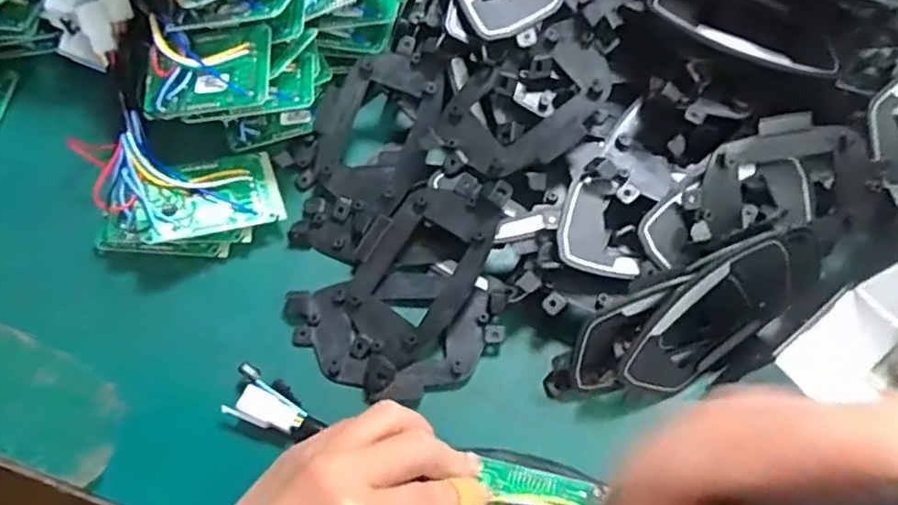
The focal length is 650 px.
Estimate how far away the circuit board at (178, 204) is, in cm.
38.6
